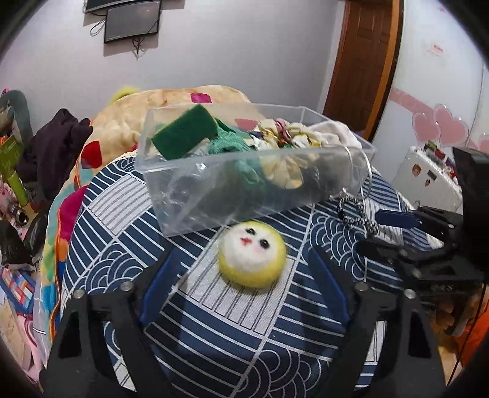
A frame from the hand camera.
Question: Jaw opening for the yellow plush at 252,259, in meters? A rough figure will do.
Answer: 0.05 meters

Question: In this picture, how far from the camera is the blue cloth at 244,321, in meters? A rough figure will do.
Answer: 0.11 meters

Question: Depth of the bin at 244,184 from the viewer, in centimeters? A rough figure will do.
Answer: 14 centimeters

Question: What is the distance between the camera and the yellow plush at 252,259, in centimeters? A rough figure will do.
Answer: 11 centimeters

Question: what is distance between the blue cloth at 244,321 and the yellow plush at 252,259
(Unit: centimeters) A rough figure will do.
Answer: 5 centimeters

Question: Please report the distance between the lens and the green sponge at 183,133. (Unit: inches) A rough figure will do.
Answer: 7 inches

